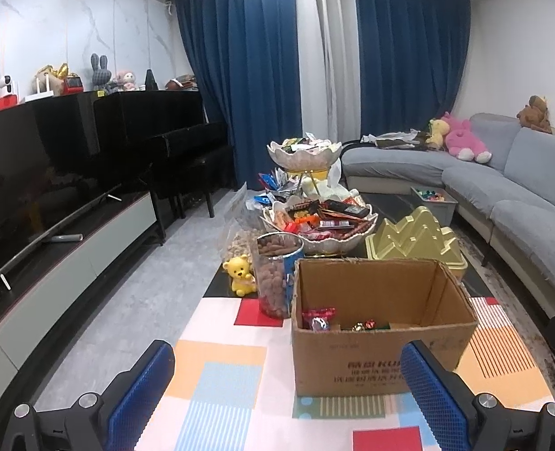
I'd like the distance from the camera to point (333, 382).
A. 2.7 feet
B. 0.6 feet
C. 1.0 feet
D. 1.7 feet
C
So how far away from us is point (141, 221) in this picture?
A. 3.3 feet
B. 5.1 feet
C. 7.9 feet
B
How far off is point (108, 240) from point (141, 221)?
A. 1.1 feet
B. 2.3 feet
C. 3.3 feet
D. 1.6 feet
A
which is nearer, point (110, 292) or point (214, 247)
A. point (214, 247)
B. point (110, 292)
B
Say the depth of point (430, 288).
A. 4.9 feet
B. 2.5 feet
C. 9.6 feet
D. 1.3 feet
D
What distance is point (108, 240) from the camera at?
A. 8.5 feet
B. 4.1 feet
B
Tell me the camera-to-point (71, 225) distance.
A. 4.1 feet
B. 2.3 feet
A
